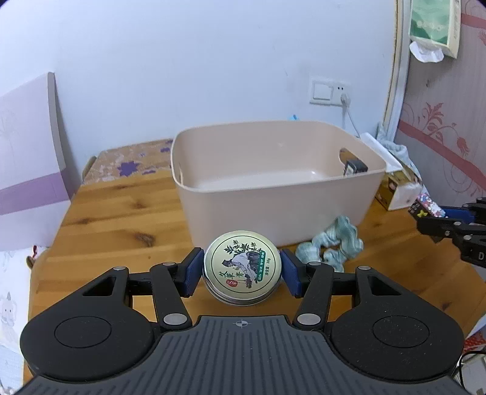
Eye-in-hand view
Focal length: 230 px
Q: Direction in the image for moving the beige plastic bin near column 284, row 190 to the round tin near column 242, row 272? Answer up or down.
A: down
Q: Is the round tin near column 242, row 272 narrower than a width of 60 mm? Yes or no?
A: yes
